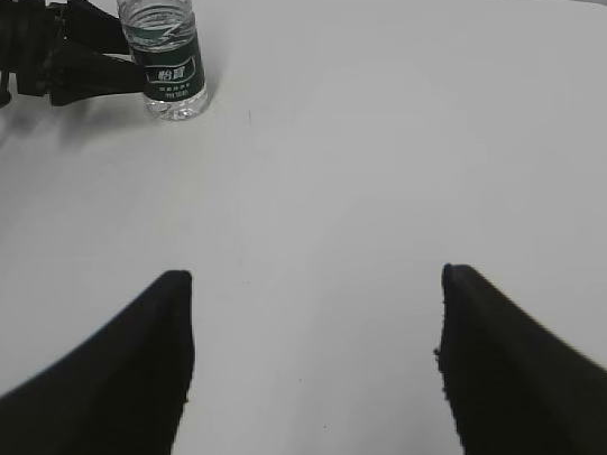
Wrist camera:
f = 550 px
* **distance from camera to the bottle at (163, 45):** 16.9 inches
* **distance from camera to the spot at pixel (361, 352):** 14.6 inches
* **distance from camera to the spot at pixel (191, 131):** 19.4 inches
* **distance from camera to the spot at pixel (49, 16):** 16.1 inches
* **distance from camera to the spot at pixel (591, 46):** 22.9 inches
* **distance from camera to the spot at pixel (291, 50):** 22.3 inches
